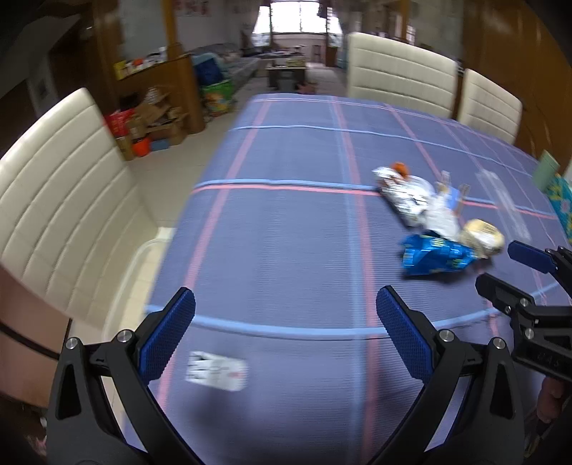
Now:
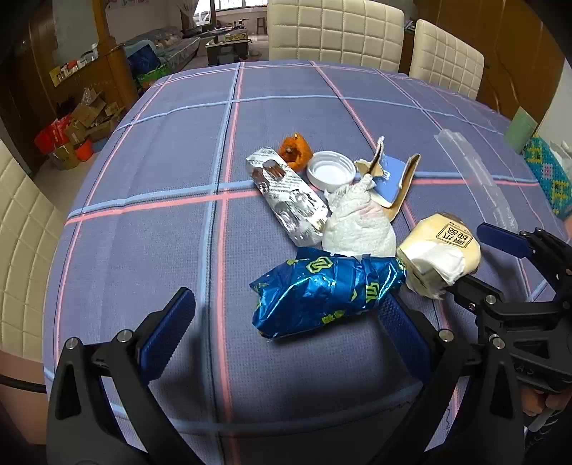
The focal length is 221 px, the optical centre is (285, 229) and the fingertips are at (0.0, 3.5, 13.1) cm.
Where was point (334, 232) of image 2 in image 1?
[433, 218]
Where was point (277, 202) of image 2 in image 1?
[398, 198]
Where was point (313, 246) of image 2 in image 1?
[419, 226]
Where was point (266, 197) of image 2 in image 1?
[387, 195]
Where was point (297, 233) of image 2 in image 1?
[412, 215]
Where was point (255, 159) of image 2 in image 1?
[380, 172]
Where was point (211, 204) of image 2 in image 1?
[346, 195]
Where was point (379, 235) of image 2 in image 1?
[455, 224]
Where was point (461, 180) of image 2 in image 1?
[493, 205]
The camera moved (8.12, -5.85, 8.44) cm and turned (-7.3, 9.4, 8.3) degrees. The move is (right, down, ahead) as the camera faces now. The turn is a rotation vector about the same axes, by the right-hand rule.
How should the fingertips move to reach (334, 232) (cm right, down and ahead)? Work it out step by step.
Same point in image 1: (433, 218)
Lens distortion: too large to triangulate
Depth ≈ 12.6 cm
Right of the camera = (x − centre x) × depth ÷ focal length = (334 − 285) × 12.6 ÷ 221 = 2.8 cm
Down from the camera = (y − centre y) × depth ÷ focal length = (232 − 229) × 12.6 ÷ 221 = 0.2 cm
From the fingertips = (right, down, depth) − fingertips = (2.8, 0.2, 12.6) − (0.0, 3.5, 13.1) = (2.8, -3.3, -0.5) cm
Would closing now pinch that exact spot? no
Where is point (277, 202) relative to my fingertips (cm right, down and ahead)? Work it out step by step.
Same point in image 1: (398, 198)
Lens distortion: too large to triangulate
Depth ≈ 13.8 cm
Right of the camera = (x − centre x) × depth ÷ focal length = (277 − 285) × 13.8 ÷ 221 = -0.5 cm
Down from the camera = (y − centre y) × depth ÷ focal length = (202 − 229) × 13.8 ÷ 221 = -1.7 cm
From the fingertips = (right, down, depth) − fingertips = (-0.5, -1.7, 13.8) − (0.0, 3.5, 13.1) = (-0.5, -5.2, 0.7) cm
Would closing now pinch that exact spot? no
